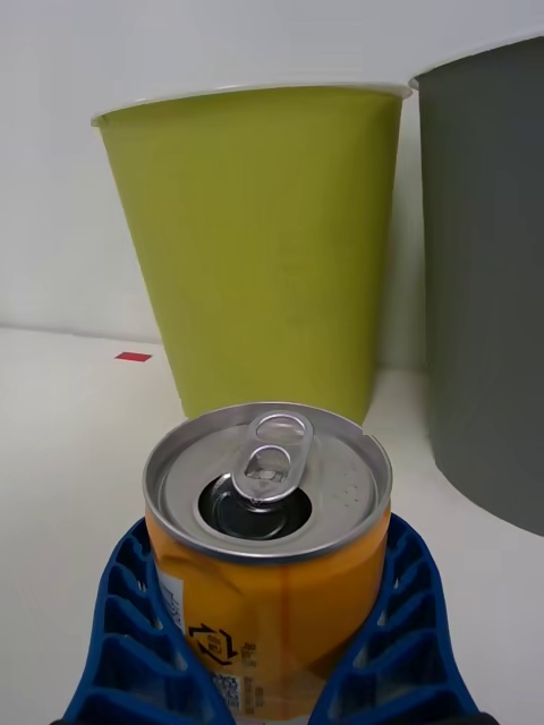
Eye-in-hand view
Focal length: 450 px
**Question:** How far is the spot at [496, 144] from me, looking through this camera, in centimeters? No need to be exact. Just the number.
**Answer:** 18

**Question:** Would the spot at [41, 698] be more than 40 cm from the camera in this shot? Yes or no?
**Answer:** No.

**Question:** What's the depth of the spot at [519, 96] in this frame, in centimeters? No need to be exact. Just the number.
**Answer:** 16

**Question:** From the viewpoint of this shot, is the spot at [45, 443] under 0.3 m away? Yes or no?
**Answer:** No.

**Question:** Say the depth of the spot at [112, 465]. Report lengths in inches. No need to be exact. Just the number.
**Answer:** 13

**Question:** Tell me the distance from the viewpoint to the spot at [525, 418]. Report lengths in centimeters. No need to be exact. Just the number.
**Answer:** 22

